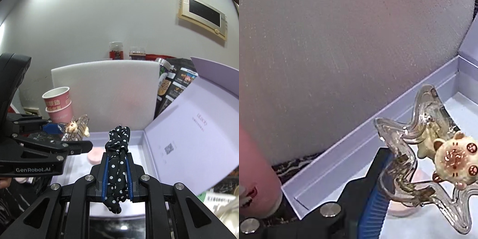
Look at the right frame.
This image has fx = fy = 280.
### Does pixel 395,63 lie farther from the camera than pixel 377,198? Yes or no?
yes

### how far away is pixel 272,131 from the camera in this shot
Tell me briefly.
Looking through the camera, pixel 272,131 is about 27.9 centimeters away.

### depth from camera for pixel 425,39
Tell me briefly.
The depth of pixel 425,39 is 25.2 centimeters.

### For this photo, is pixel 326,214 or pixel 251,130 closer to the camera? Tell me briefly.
Between pixel 251,130 and pixel 326,214, the nearer to the camera turns out to be pixel 326,214.

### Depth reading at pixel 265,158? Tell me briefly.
Looking through the camera, pixel 265,158 is about 30.3 centimeters away.

